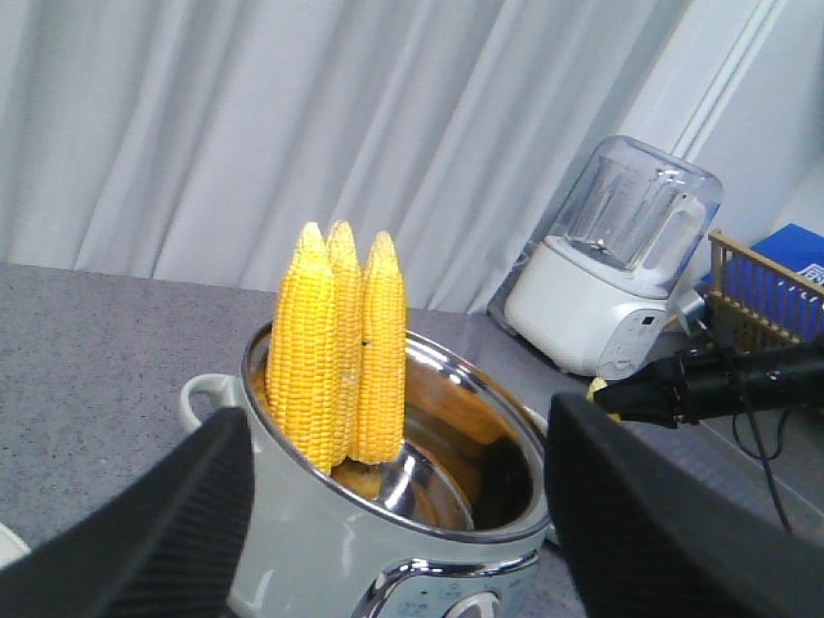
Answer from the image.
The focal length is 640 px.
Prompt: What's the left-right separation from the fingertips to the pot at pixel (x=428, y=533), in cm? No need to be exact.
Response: right: 2

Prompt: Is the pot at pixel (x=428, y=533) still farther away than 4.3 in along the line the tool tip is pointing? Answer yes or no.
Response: Yes.

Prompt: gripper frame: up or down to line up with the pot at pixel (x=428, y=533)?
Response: down

